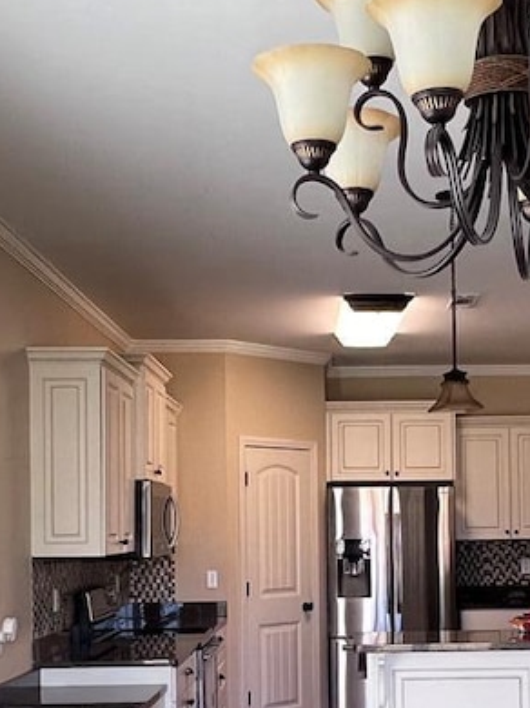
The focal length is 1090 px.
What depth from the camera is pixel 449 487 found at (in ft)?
24.5

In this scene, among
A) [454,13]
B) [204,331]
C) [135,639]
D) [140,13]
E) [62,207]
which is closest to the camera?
[454,13]

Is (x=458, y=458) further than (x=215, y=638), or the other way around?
(x=458, y=458)

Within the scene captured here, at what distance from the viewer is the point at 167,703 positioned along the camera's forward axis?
15.0 ft

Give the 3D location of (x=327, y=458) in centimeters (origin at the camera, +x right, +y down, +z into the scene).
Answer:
(44, 73, 758)

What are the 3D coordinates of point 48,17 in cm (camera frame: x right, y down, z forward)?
(-51, -79, 282)

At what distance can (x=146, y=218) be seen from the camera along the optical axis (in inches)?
175

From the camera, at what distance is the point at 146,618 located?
6.55 meters

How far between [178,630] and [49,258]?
7.86ft

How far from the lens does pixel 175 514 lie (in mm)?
6458

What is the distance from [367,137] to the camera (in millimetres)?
2241

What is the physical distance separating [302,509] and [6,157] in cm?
409

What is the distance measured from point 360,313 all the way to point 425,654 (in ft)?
8.13

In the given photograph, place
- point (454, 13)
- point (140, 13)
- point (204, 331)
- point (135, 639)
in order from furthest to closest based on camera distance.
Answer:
point (204, 331) > point (135, 639) > point (140, 13) > point (454, 13)

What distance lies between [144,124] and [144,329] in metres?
3.28

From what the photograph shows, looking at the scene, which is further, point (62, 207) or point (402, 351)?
point (402, 351)

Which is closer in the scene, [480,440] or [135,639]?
[135,639]

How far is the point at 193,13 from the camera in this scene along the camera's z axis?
9.19 feet

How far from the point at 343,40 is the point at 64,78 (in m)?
1.37

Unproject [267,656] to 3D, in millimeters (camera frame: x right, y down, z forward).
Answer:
(10, 1952, 6903)

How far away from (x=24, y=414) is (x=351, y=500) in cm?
328

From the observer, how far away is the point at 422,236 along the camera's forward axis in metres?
4.68

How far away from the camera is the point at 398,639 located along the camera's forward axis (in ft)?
13.6
